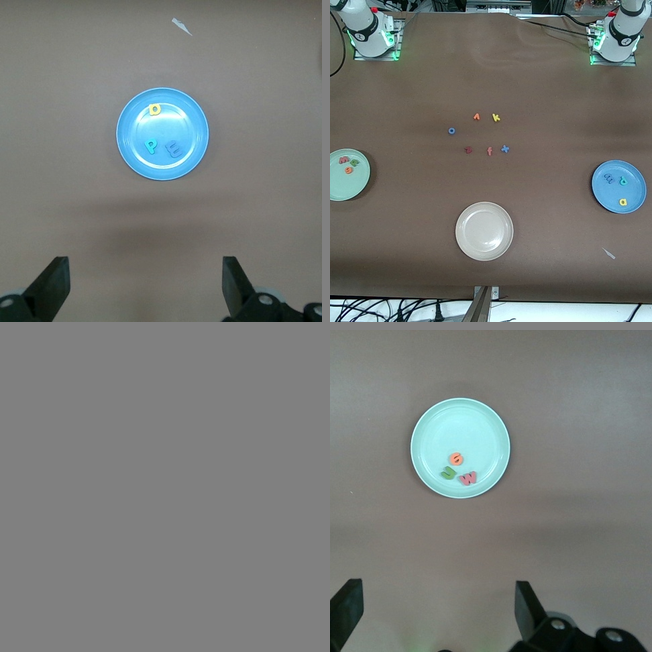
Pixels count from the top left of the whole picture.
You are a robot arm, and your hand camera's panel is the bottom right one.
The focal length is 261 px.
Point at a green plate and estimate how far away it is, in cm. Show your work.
Location: (457, 421)
Endpoints: (460, 398), (460, 498)
Apparent size = 498 - 398 = 100 px
Real size: about 20.1 cm
Distance = focal length * real size / apparent size = 261 * 20.1 / 100 = 52.5 cm
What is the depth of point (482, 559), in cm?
59.6
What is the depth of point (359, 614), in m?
0.14
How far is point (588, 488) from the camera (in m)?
0.56
